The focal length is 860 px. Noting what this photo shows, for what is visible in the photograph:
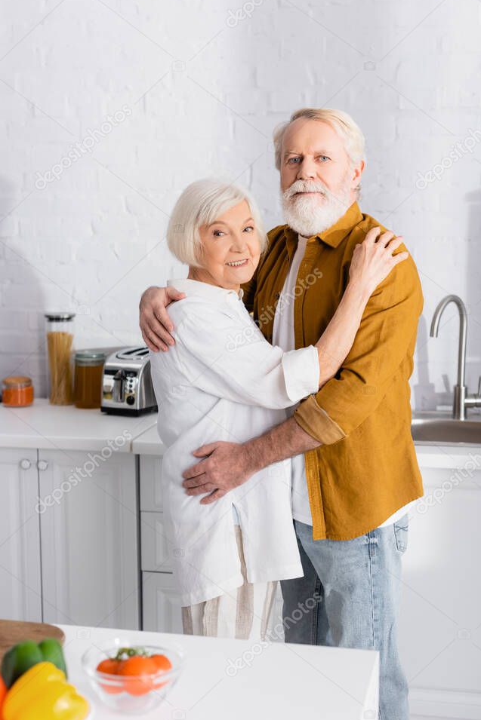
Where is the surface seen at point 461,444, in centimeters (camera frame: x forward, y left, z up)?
(229, -59, -22)

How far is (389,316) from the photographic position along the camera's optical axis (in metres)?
1.68

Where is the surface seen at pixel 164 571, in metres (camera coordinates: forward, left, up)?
(2.29, 0.20, -0.56)

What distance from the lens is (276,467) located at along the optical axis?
5.69ft

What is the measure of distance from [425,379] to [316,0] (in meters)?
1.17

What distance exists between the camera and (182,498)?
1.73m

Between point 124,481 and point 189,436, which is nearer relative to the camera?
point 189,436

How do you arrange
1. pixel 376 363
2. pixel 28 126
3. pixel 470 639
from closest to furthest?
1. pixel 376 363
2. pixel 470 639
3. pixel 28 126

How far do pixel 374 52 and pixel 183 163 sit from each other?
66cm

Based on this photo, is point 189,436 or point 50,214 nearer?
point 189,436

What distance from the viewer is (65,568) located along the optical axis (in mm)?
2362

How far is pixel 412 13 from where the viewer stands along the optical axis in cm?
245

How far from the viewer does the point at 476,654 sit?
223cm

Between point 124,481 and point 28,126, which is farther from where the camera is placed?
point 28,126

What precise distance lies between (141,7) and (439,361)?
1.41m

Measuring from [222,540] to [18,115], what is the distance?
5.51 ft

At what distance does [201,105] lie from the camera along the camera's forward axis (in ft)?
8.60

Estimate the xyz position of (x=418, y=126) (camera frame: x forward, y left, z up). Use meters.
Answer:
(2.49, -0.52, 0.68)

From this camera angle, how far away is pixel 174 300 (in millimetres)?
1708

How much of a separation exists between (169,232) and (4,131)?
4.23 ft

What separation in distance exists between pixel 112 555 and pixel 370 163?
52.8 inches

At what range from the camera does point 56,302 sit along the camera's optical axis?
280 cm

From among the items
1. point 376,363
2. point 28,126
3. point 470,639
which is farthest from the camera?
point 28,126
